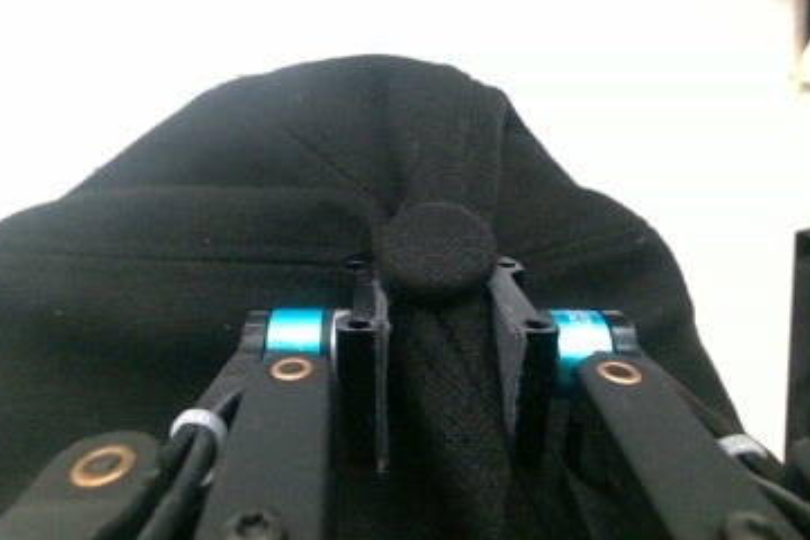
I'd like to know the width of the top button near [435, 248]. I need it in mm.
The top button near [435, 248]: about 23 millimetres.
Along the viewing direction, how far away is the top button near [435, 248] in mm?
Around 98 millimetres.
